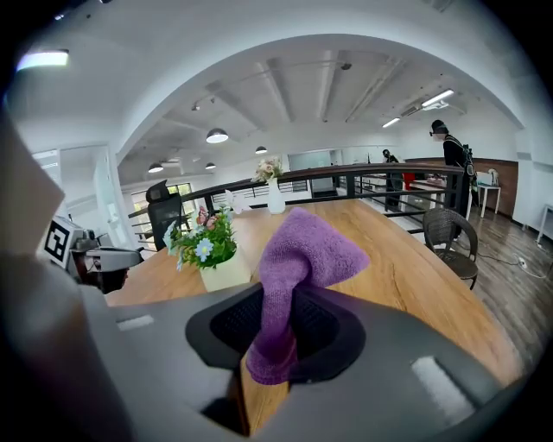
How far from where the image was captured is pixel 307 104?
11.573 feet

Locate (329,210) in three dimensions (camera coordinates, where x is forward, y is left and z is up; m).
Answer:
(0.662, -0.269, 0.044)

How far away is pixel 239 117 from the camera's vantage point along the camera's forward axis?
3738mm

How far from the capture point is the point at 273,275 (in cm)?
9.5

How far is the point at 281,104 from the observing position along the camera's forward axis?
337.2cm

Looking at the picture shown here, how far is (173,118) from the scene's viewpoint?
2.534 meters

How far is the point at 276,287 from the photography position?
92 mm

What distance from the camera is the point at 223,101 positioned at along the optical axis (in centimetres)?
267.5

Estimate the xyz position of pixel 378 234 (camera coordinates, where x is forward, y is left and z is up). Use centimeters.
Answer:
(36.0, -32.0, -5.1)

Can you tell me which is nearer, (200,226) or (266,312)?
(266,312)

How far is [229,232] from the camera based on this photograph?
0.246 m

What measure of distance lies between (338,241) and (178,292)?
367 mm

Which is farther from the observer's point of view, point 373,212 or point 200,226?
point 373,212

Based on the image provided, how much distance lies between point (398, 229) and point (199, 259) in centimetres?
57.7

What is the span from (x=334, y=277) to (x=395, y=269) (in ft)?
0.817

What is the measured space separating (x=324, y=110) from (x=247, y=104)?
258.1 cm

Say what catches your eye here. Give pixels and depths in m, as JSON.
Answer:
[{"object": "purple cloth", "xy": [297, 268], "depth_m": 0.096}, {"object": "potted plant", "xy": [211, 247], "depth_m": 0.194}]
